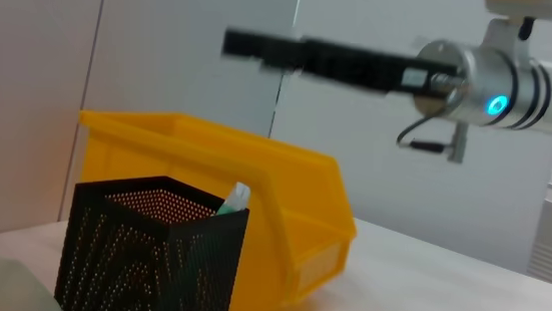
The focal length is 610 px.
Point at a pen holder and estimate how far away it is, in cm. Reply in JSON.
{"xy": [149, 264], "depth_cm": 30.7}
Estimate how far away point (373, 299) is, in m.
0.57
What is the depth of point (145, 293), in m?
0.31
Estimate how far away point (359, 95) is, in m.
0.92
